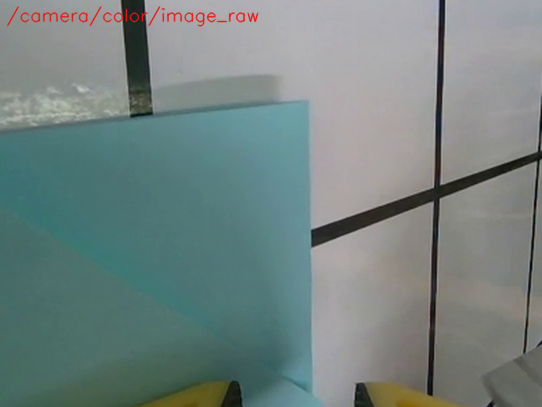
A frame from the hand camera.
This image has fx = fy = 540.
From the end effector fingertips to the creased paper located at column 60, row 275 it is 4.6 centimetres.
